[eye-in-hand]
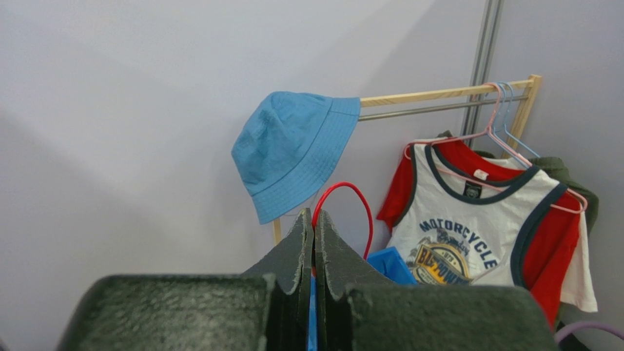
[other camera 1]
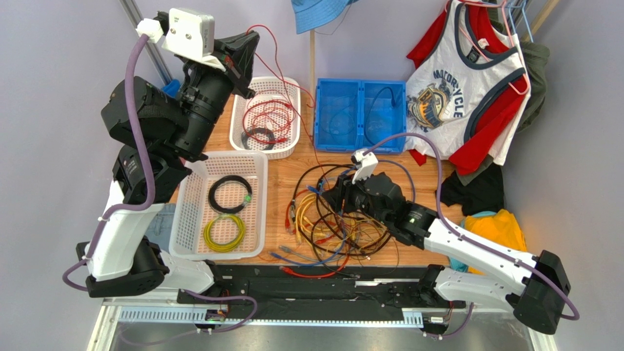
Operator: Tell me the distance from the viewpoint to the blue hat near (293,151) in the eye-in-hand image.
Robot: Roughly 49.6 centimeters.
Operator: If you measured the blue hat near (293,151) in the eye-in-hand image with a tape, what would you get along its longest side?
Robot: Looks like 21.7 centimeters.
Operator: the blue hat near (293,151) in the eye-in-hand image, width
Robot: Close to 15.5 centimeters.
